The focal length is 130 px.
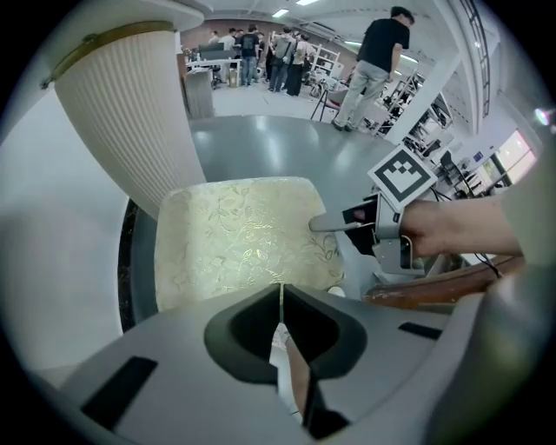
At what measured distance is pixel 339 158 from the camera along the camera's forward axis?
107.6cm

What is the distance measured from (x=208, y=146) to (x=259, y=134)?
438 mm

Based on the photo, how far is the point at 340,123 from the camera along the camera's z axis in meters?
1.46

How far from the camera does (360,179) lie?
1.01 m

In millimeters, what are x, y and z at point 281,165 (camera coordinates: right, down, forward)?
(13, -403, 879)

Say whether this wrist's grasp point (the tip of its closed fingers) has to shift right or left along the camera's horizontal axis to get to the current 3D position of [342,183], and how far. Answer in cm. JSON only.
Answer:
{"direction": "right", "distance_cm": 47.8}

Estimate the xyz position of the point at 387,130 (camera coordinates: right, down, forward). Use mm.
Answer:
(2553, -2189, 2214)

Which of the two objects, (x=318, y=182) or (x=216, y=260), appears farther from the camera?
(x=318, y=182)

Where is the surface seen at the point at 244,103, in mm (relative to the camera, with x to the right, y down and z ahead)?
(-646, -2226, 1921)

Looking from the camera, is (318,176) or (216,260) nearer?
(216,260)

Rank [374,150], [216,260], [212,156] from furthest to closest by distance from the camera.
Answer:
[374,150] → [212,156] → [216,260]

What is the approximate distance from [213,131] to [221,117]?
11.82 inches

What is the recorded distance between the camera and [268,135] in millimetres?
1025

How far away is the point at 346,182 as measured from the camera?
3.110 ft

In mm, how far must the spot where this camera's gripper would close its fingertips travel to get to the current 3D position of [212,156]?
988

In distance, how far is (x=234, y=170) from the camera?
30.85 inches

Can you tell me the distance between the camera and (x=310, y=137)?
3.739 feet

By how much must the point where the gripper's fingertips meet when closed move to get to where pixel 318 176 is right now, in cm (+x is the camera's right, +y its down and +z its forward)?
(27.7, -39.6, 79.9)

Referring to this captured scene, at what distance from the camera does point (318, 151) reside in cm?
105.2

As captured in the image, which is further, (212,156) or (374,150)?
(374,150)

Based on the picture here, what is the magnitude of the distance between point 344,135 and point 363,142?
0.31 m

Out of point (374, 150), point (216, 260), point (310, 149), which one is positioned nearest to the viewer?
point (216, 260)

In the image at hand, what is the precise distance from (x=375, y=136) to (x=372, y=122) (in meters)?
0.94

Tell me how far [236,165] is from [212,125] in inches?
25.35

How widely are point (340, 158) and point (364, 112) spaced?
1786mm

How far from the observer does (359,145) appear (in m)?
1.33
